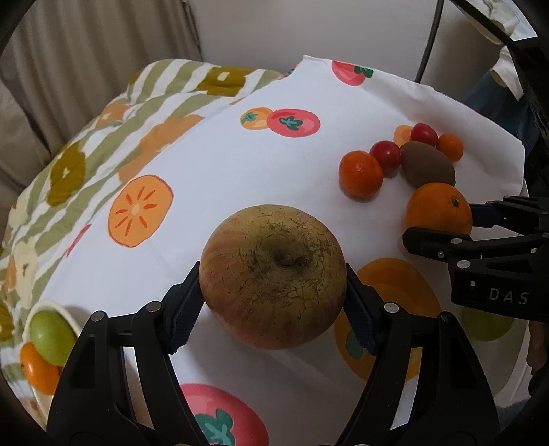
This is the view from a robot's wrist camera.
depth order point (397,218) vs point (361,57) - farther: point (361,57)
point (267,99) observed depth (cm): 26.3
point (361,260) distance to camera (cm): 14.3
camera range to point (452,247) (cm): 8.4
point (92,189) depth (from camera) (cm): 44.8
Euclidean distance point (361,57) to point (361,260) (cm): 76.0
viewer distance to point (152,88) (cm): 69.6
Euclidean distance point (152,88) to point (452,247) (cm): 103.1
